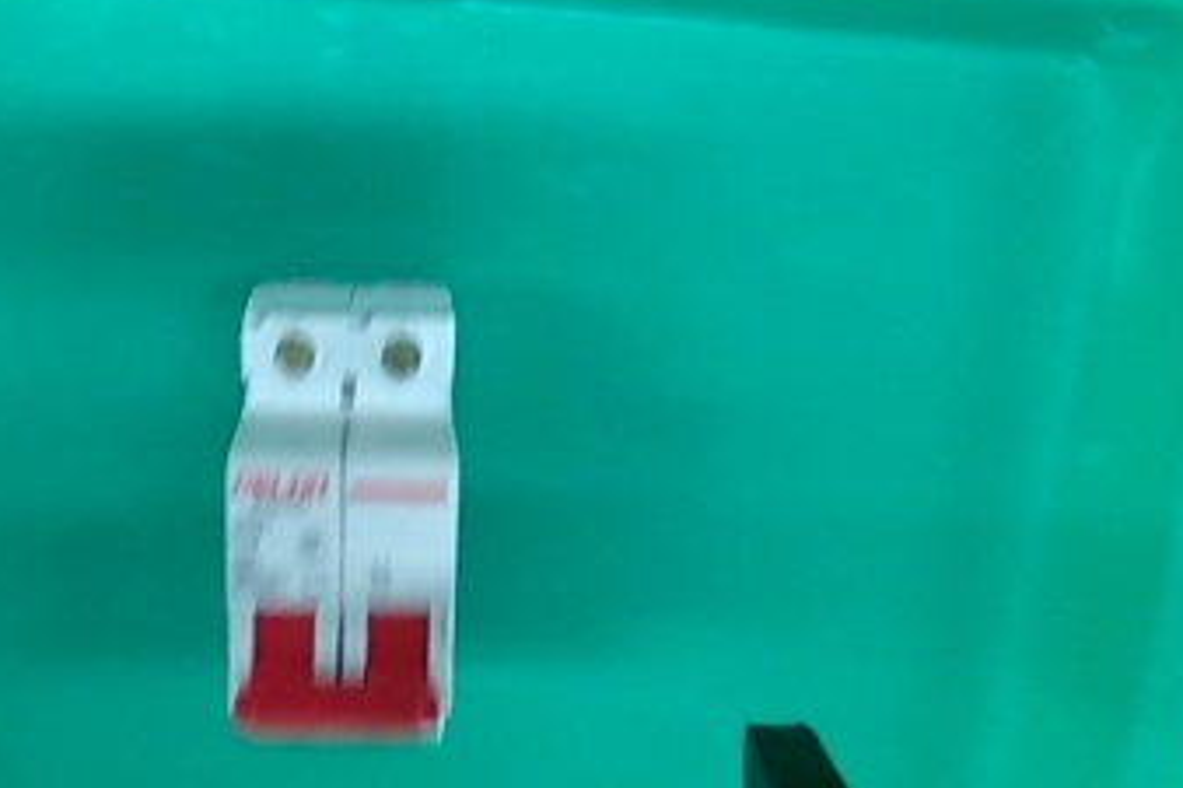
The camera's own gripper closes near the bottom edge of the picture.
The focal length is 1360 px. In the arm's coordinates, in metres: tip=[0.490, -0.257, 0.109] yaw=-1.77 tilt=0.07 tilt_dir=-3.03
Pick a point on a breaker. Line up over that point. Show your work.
Breaker: at (344, 513)
Going straight down, the gripper lands at: (355, 591)
Gap right in the image ~ -0.001 m
Gap up in the image ~ 0.012 m
Image right, in the arm's axes = (cos(yaw), sin(yaw)) = (cos(-1.77), sin(-1.77)) = (-0.198, -0.980)
Image up, in the arm's axes = (-sin(yaw), cos(yaw)) = (0.980, -0.198)
Move = gap right * image right + gap up * image up = -0.001 * (-0.198, -0.980) + 0.012 * (0.980, -0.198) = (0.012, -0.001) m
Goal = tip + move = (0.490, -0.257) + (0.012, -0.001) = (0.502, -0.258) m
Distance to move = sqrt(0.012**2 + (-0.001)**2) = 0.012 m
Lined up to begin with (within 0.02 m)? 0.012 < 0.02, so yes
